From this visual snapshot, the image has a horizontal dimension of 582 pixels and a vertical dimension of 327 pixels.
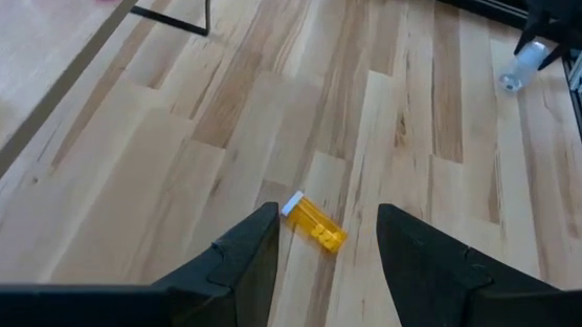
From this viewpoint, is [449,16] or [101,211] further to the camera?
[449,16]

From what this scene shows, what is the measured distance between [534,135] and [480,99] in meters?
0.09

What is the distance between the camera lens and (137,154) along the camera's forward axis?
12.89 inches

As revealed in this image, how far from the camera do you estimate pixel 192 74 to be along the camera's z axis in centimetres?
38.2

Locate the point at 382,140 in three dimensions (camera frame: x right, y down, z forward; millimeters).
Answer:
(106, -26, 387)

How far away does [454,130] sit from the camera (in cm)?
41.6

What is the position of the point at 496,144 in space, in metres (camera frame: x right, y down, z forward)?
(0.261, -0.025, 0.418)

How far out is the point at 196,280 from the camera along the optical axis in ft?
0.20

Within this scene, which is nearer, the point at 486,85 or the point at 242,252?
the point at 242,252

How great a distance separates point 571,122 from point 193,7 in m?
0.54

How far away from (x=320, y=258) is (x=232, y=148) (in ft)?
0.46

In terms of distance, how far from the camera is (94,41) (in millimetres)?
202

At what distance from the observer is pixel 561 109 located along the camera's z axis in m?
0.47

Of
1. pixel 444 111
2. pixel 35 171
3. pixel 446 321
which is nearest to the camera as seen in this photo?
pixel 446 321

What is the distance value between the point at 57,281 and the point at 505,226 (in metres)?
0.43

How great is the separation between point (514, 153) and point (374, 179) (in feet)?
0.67

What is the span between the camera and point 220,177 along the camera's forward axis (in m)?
0.33

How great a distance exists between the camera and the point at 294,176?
1.138ft

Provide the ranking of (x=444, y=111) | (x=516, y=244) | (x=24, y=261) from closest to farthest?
(x=24, y=261) → (x=516, y=244) → (x=444, y=111)

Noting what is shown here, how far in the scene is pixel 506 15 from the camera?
0.53 metres

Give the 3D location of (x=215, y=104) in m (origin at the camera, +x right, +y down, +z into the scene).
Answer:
(-0.082, -0.064, 0.369)

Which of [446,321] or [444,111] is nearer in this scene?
[446,321]

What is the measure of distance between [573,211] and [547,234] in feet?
0.19
